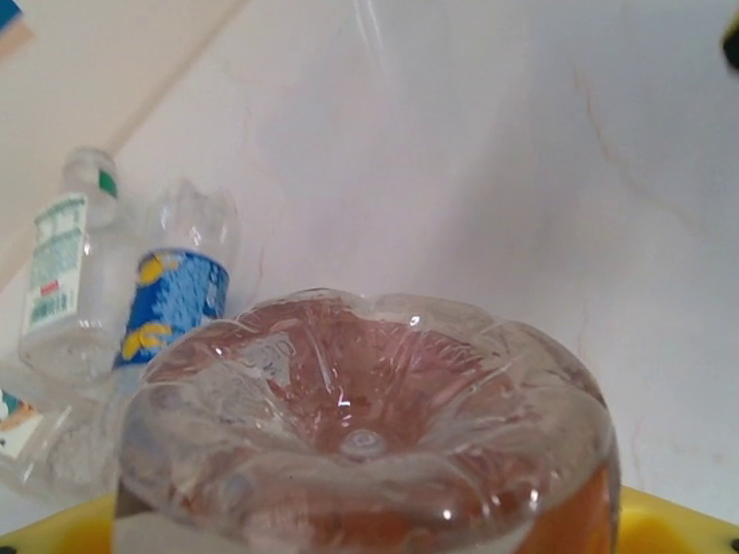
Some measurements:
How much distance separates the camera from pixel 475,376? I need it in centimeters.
9.0 centimeters

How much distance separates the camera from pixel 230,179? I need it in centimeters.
43.1 centimeters

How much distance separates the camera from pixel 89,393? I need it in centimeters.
28.9 centimeters

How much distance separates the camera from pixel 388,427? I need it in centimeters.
8.9 centimeters

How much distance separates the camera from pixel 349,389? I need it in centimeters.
9.3 centimeters

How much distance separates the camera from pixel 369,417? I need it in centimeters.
9.1 centimeters

